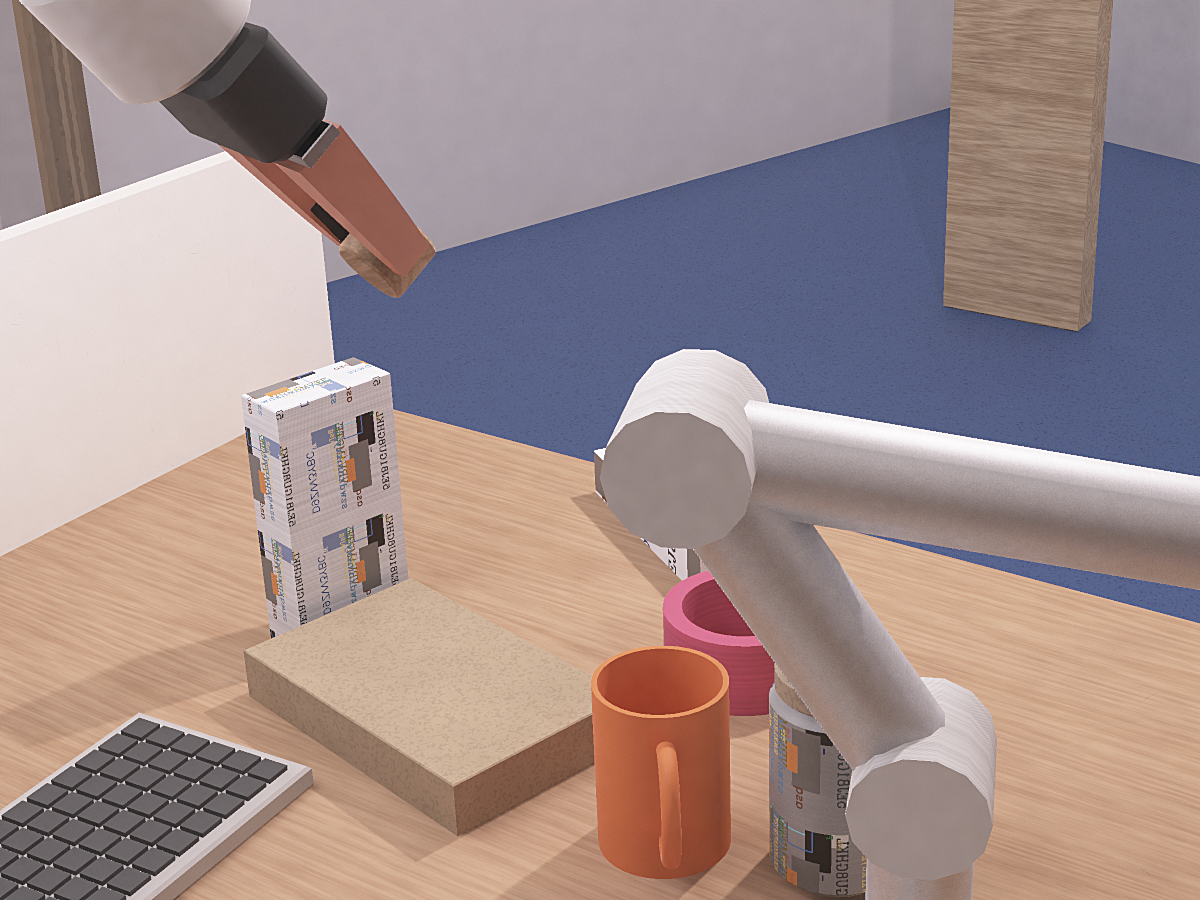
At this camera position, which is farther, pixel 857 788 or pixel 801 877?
pixel 801 877

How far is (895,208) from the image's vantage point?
421.8 cm

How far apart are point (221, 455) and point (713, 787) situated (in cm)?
65.4

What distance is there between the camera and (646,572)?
1353 millimetres

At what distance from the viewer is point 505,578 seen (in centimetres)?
135.3

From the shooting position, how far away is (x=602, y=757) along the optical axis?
1034mm

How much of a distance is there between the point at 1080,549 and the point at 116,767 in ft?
1.899

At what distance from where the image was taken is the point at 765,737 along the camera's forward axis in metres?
1.163

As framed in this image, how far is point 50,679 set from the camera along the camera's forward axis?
1.254 meters

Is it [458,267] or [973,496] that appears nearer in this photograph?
[973,496]

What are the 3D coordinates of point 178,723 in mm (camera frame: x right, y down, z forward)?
(-255, 165, 1201)

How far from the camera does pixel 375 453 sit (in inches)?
49.14

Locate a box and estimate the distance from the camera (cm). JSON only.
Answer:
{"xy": [430, 702], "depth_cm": 114.8}

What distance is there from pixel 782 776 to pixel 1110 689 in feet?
0.942

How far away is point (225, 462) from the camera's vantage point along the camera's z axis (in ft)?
5.061

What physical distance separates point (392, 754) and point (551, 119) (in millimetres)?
3166

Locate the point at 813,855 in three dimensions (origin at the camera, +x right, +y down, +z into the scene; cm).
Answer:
(10.9, 20.6, 101.0)

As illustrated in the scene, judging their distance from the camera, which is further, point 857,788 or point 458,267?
point 458,267
